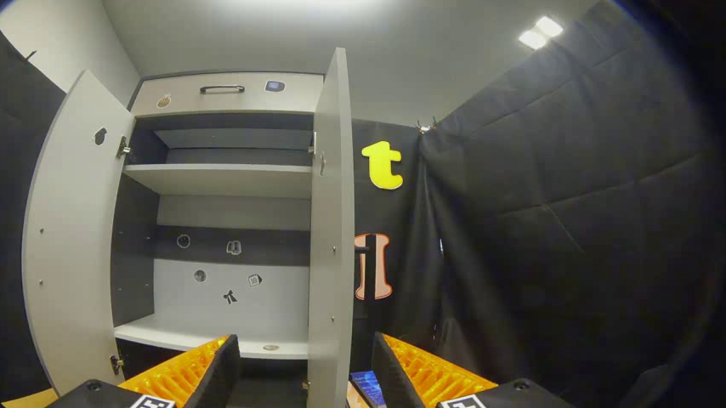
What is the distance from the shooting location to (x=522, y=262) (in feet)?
2.49

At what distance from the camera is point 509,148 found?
0.85 meters

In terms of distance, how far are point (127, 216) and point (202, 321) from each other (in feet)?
1.36

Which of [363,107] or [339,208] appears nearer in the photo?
[339,208]

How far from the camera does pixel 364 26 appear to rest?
57.27 inches

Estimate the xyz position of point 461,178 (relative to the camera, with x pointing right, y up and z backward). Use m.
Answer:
(0.407, 0.124, -1.073)

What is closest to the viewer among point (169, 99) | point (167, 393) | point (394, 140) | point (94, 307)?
point (167, 393)

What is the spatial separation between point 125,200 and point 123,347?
42.0cm

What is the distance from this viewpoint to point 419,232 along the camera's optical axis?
48.29 inches

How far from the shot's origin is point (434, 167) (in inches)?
49.31

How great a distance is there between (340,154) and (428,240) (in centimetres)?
95.0

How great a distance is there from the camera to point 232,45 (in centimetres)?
147.8

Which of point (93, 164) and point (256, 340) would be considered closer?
point (93, 164)

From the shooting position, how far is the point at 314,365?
0.40 metres

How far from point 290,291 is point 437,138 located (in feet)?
3.38

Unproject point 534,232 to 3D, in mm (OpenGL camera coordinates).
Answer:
(535, -84, -718)

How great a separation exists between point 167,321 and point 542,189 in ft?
3.87

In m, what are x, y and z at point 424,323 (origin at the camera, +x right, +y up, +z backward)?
(0.292, -0.578, -1.074)

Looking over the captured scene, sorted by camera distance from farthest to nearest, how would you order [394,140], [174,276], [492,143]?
[394,140] → [492,143] → [174,276]

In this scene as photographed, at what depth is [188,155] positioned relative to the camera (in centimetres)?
74.0

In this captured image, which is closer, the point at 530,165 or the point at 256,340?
the point at 256,340

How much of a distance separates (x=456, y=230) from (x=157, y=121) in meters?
1.13

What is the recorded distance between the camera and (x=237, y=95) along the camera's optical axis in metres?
0.58
